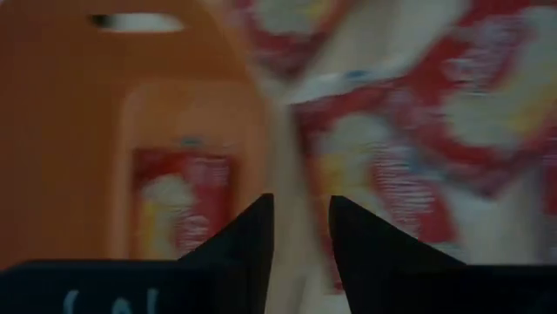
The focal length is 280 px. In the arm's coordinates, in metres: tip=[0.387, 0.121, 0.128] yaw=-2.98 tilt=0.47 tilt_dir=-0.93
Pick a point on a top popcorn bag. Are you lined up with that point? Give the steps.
Top popcorn bag: pixel (471, 103)
Where the gripper would land: (329, 192)
Offset right in the image ≈ 0.110 m
Offset up in the image ≈ 0.069 m
Image right, in the arm's axes = (cos(yaw), sin(yaw)) = (cos(-2.98), sin(-2.98)) = (-0.987, -0.161)
Image up, in the arm's axes = (-sin(yaw), cos(yaw)) = (0.161, -0.987)
Move = offset right × image right + offset up × image up = 0.110 × (-0.987, -0.161) + 0.069 × (0.161, -0.987) = (-0.097, -0.086) m
Target = tip + move = (0.387, 0.121) + (-0.097, -0.086) = (0.290, 0.035) m
Length of the move = √((-0.097)² + (-0.086)²) = 0.130 m
Lined up (within 0.02 m)? 0.130 ≥ 0.02, so no
